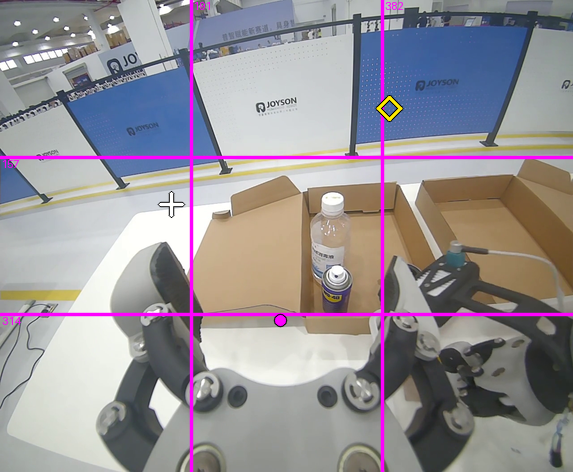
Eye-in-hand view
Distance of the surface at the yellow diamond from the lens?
2.03 m
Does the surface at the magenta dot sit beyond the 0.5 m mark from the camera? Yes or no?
no
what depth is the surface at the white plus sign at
2.21 m
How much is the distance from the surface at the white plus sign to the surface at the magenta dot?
2.24 m
